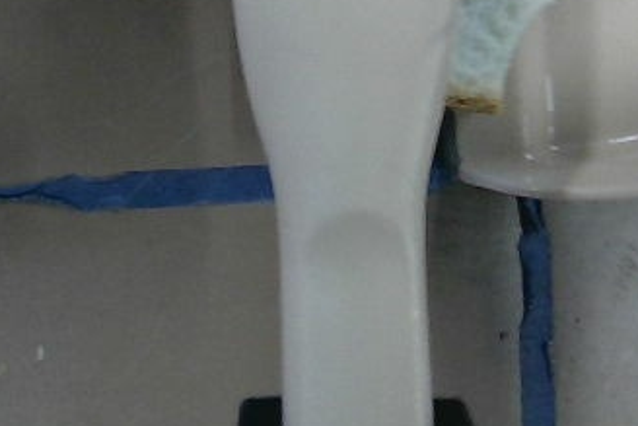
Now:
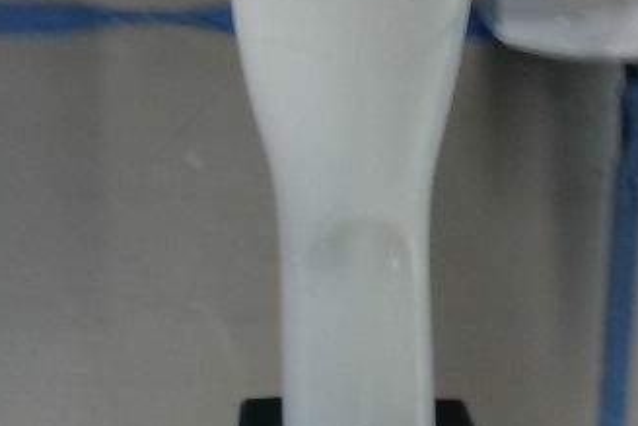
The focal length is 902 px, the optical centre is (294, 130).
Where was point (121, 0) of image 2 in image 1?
out of view
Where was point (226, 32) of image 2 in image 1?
[75, 207]
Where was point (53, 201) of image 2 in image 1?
out of view
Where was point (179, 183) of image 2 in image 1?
[29, 383]
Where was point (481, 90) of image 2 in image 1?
hidden
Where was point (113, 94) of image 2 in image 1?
out of view
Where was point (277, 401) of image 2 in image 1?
on the gripper
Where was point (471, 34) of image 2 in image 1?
hidden
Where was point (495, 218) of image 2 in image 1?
hidden
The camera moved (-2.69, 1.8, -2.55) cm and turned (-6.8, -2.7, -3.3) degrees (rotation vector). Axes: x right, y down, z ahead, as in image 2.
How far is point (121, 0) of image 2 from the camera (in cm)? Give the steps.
Same point in image 1: out of view, so can't triangulate
Depth ≈ 26.3 cm
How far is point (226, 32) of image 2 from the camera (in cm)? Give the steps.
Same point in image 1: (75, 207)
Lens distortion: small
Without the rotation = (75, 207) rotated by (6.8, 2.7, 3.3) degrees = (119, 88)
Disparity in x = 119 - 226 = -107 px
Pixels from centre = 119 - 294 = -175 px
Depth = (focal length * move right - pixels from centre * move ahead) / disparity = (902 * (-2.69) - (-175) * (-2.55)) / (-107) = (-2426.38 - 446.25) / (-107) = -2872.63 / (-107) = 26.8 cm
